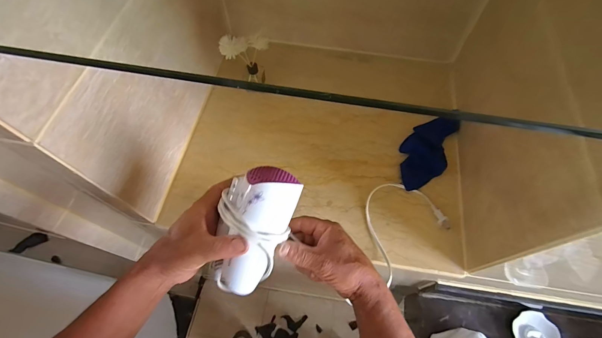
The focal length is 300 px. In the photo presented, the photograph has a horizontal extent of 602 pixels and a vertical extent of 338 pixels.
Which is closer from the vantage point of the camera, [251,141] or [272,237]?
[272,237]

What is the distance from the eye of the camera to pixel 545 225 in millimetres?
364

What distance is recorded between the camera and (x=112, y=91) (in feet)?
1.47

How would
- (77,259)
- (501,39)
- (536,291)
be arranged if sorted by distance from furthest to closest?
(77,259), (536,291), (501,39)

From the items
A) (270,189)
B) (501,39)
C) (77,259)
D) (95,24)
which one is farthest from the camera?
(77,259)

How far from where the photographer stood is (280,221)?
0.37 meters

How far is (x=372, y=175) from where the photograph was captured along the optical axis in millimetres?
628

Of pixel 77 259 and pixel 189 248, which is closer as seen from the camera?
pixel 189 248

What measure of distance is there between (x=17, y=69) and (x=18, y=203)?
1.169ft

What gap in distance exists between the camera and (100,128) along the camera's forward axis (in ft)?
1.42

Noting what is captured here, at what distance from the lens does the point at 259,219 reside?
34.6 centimetres

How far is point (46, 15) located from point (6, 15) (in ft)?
0.16

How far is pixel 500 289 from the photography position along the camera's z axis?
615mm

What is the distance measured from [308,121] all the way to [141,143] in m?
0.35

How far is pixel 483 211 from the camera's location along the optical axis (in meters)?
0.51

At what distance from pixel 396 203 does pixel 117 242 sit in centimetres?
70.1

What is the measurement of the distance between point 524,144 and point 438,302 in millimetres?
458

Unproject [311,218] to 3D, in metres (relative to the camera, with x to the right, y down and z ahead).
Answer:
(0.016, 0.071, 0.421)

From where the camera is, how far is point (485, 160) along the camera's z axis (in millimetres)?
529

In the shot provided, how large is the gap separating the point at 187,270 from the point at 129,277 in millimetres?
67

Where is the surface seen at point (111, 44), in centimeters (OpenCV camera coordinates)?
(-27.7, -18.3, 44.6)

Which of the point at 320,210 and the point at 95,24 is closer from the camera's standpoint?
the point at 95,24

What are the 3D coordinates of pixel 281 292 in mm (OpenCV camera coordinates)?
(-86, 572, 1371)
